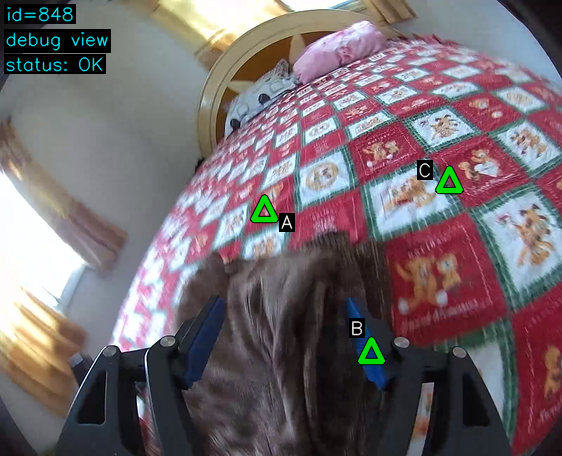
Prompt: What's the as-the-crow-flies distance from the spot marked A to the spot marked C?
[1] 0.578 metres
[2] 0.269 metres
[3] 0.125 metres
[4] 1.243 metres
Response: 2

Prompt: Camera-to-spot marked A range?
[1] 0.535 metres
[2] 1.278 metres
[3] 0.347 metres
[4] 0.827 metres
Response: 3

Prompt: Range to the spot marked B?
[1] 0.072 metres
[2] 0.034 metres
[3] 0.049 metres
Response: 1

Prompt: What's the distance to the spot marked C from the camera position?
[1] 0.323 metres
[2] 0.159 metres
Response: 2

